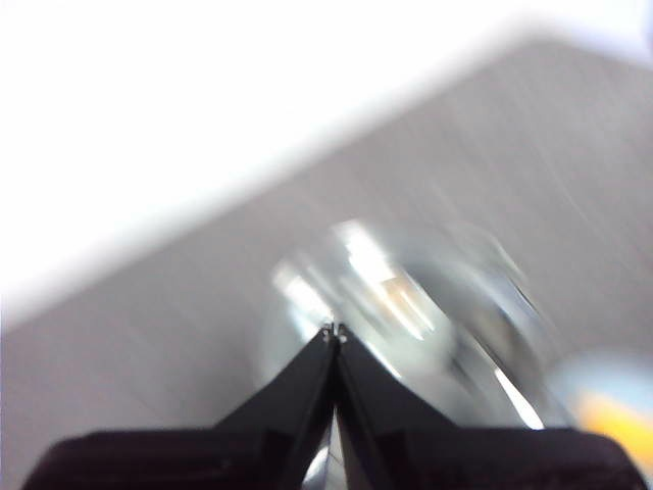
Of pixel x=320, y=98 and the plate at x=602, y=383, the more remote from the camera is pixel x=320, y=98.
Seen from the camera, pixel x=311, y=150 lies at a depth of 79 centimeters.
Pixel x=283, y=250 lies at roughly 65 centimeters from the camera.
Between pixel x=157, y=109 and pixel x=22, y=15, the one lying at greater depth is pixel x=157, y=109.
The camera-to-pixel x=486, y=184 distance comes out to 69 centimeters.
